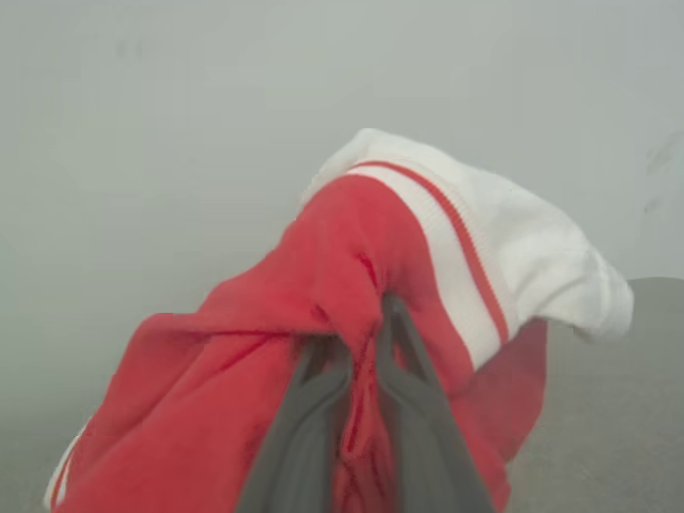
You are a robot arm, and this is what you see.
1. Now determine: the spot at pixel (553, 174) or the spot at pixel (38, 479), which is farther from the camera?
Looks like the spot at pixel (553, 174).
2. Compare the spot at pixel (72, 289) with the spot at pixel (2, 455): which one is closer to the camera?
The spot at pixel (2, 455), it seems.
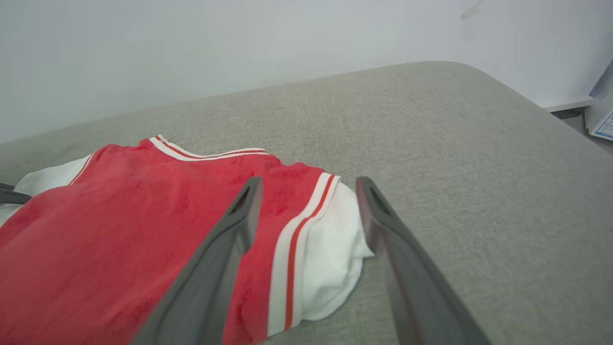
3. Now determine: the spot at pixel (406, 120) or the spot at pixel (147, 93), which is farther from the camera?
Looks like the spot at pixel (147, 93).
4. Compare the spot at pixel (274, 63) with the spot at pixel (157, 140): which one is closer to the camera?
The spot at pixel (157, 140), it seems.
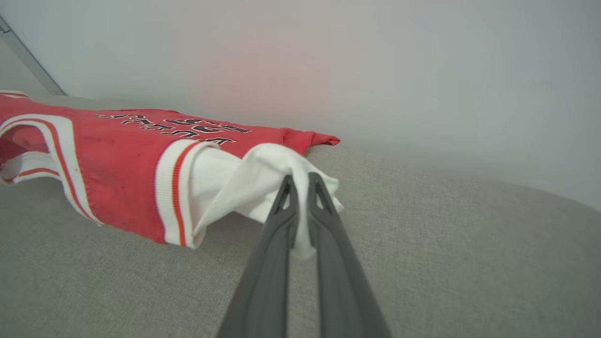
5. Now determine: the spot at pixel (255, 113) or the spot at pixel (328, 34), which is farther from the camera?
Looks like the spot at pixel (255, 113).
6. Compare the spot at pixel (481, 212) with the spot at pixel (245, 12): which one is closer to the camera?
The spot at pixel (481, 212), it seems.
